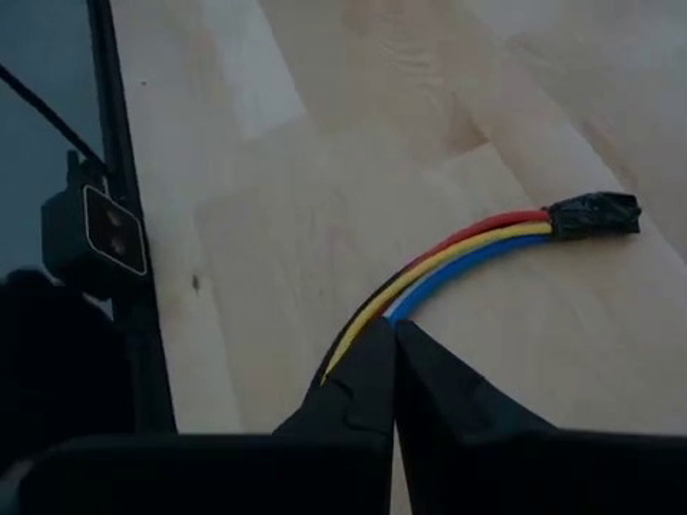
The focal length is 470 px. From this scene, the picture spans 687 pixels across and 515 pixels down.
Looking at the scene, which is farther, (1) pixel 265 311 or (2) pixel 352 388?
(1) pixel 265 311

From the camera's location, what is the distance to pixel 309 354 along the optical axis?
0.23m

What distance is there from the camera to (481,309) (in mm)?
216

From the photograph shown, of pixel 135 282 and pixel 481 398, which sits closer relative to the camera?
pixel 481 398

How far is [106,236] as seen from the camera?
0.23m

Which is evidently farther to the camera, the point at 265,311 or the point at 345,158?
the point at 345,158

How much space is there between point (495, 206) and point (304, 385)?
13.1 centimetres

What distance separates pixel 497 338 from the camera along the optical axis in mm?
209

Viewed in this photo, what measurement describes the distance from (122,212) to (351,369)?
0.739 feet

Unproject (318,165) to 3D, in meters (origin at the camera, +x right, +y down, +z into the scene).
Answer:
(-0.015, -0.054, 0.274)

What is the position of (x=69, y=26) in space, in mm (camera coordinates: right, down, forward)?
(-241, -203, 404)

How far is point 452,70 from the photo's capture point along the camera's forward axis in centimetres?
28.3

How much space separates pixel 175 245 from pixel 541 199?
203mm

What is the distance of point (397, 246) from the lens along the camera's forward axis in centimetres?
24.0

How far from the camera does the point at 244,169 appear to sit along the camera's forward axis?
11.21 inches

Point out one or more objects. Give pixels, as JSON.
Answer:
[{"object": "multicoloured cable", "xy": [484, 243]}]

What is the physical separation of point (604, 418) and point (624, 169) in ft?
0.40

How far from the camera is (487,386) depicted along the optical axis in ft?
0.22
